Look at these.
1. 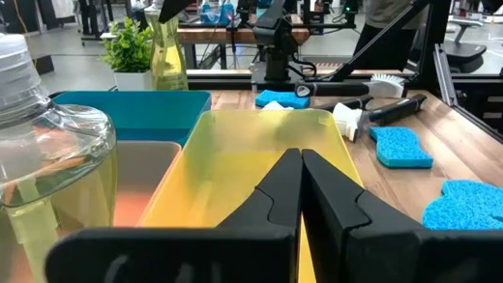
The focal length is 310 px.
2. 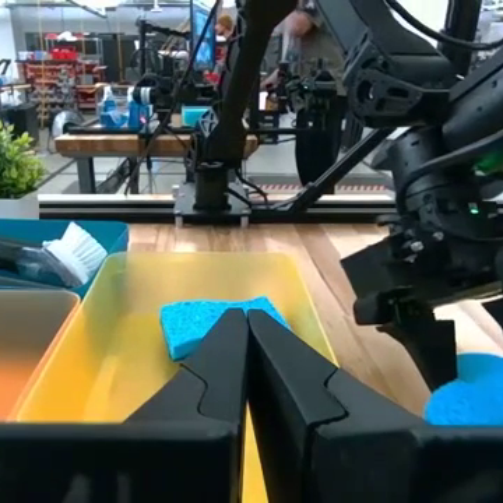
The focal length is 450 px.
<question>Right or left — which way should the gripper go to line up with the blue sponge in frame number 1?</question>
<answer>right</answer>
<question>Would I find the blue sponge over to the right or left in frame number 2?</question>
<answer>right</answer>
